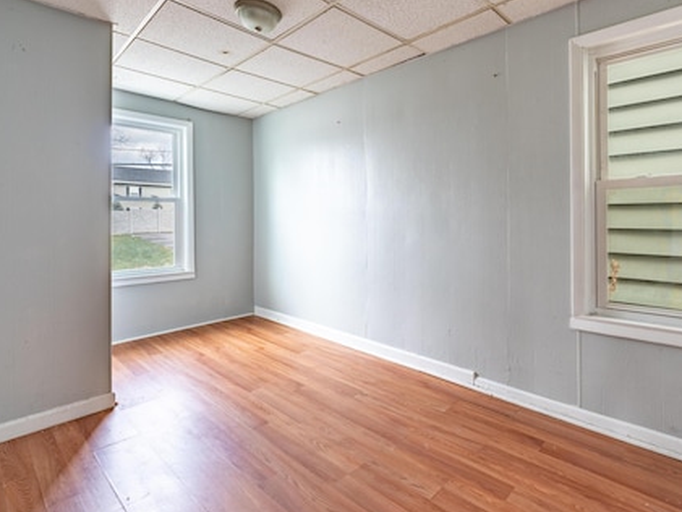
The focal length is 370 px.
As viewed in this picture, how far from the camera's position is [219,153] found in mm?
4451

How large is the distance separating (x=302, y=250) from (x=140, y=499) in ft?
8.44

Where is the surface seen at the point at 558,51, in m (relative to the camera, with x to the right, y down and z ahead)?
(1.29, -1.21, 1.92)

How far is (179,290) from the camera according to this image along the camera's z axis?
170 inches

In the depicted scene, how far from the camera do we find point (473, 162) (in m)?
2.42

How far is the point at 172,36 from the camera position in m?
2.61

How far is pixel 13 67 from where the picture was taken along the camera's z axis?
7.54 ft

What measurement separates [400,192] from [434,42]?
1127 millimetres

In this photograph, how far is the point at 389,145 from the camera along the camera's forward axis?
119 inches

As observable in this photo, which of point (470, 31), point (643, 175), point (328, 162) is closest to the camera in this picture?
point (643, 175)

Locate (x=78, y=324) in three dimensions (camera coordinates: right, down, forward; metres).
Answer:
(-1.56, 0.40, 2.58)

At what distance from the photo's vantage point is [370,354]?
11.0 feet

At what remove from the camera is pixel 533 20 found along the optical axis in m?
2.02

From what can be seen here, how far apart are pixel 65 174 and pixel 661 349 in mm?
3487

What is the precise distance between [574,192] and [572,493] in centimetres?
148

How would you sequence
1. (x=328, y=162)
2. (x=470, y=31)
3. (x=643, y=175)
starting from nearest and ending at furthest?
(x=643, y=175) < (x=470, y=31) < (x=328, y=162)

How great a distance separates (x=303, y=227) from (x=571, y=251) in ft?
8.83

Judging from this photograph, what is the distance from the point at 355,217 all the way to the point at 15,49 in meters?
2.41

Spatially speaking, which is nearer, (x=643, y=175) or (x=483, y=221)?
(x=643, y=175)

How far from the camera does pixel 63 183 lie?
8.12ft

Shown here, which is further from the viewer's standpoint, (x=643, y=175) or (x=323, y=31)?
(x=323, y=31)

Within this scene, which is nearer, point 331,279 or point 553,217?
point 553,217

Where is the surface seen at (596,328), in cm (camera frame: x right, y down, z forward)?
(143, 40, 189)
